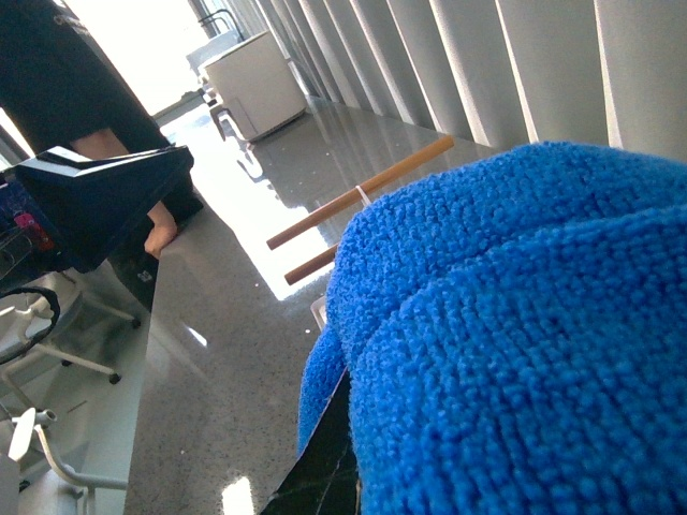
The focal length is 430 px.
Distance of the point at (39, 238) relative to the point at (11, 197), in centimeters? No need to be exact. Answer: 2 centimeters
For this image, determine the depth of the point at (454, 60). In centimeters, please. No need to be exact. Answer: 70 centimeters
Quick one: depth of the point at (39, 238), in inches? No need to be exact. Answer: 9 inches
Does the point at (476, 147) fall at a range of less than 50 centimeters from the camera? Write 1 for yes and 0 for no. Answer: 0
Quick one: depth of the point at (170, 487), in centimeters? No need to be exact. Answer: 46 centimeters
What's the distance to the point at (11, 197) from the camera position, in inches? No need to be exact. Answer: 8 inches
